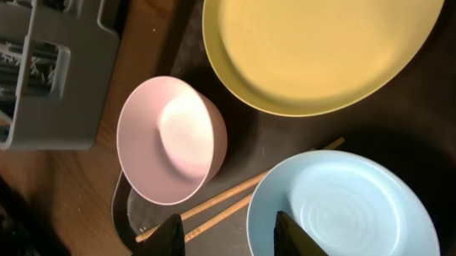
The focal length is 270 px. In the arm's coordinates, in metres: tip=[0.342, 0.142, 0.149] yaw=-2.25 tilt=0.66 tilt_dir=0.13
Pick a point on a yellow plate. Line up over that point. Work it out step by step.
Yellow plate: at (308, 44)
Spot straight below the gripper: (311, 180)
Offset right in the image ≈ -0.003 m
Offset up in the image ≈ 0.114 m
Image right, in the arm's axes = (cos(yaw), sin(yaw)) = (cos(-2.25), sin(-2.25)) = (-0.628, -0.778)
Image up, in the arm's axes = (-sin(yaw), cos(yaw)) = (0.778, -0.628)
Move = offset right × image right + offset up × image up = -0.003 × (-0.628, -0.778) + 0.114 × (0.778, -0.628) = (0.091, -0.069) m
Target = tip + move = (0.342, 0.142) + (0.091, -0.069) = (0.433, 0.073) m
Length of the move = √(0.091² + (-0.069)²) = 0.114 m
Lined up to begin with (within 0.02 m)? 0.114 ≥ 0.02, so no
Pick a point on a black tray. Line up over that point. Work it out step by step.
Black tray: at (417, 127)
Spot straight below the gripper: (311, 180)
Offset right in the image ≈ 0.073 m
Offset up in the image ≈ 0.042 m
Image right, in the arm's axes = (cos(yaw), sin(yaw)) = (cos(-2.25), sin(-2.25)) = (-0.628, -0.778)
Image up, in the arm's axes = (-sin(yaw), cos(yaw)) = (0.778, -0.628)
Move = offset right × image right + offset up × image up = 0.073 × (-0.628, -0.778) + 0.042 × (0.778, -0.628) = (-0.013, -0.083) m
Target = tip + move = (0.342, 0.142) + (-0.013, -0.083) = (0.329, 0.059) m
Length of the move = √((-0.013)² + (-0.083)²) = 0.084 m
Lined up to begin with (within 0.02 m)? 0.084 ≥ 0.02, so no
